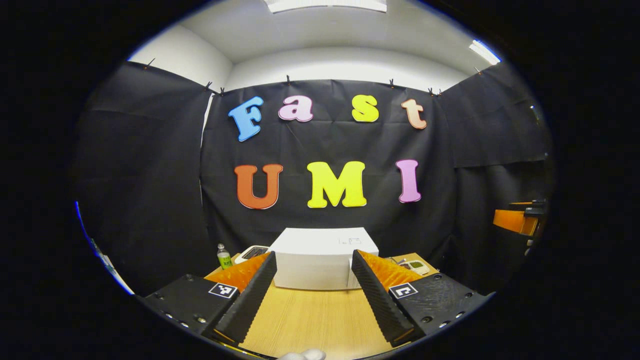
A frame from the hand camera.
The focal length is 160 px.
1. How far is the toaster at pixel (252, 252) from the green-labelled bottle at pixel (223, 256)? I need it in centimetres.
13.8 centimetres.
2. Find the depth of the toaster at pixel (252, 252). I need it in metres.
0.600 metres.
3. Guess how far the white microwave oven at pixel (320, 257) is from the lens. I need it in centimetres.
48.9 centimetres.
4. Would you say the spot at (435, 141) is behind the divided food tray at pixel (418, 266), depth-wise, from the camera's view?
Yes.
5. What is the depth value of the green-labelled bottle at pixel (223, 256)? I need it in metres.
0.534 metres.
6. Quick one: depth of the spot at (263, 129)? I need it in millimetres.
925 millimetres.
